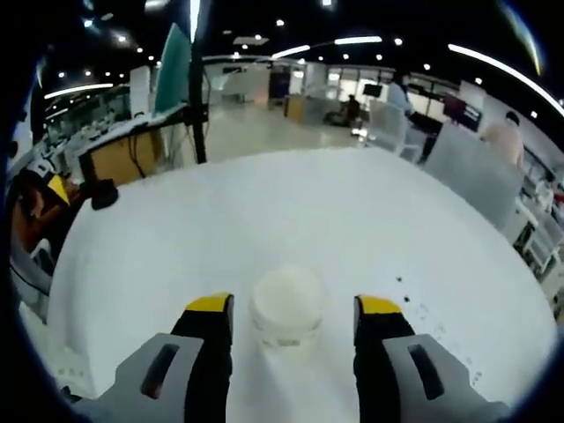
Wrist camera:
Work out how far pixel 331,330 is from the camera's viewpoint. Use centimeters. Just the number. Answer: 16.8
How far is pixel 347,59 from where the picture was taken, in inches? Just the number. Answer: 155.7
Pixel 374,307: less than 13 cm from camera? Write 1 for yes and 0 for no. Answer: 1
